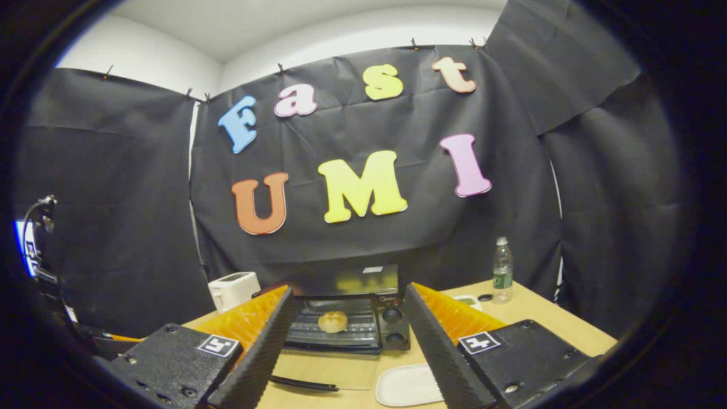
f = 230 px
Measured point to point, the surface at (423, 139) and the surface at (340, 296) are 78.9 centimetres apart.
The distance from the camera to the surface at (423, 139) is 90.8 centimetres.
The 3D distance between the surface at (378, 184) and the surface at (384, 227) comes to 20.4 centimetres.
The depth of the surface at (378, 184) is 93.7 centimetres.
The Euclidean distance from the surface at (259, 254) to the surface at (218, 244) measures 26.6 centimetres.
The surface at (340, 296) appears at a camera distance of 41.2 centimetres.
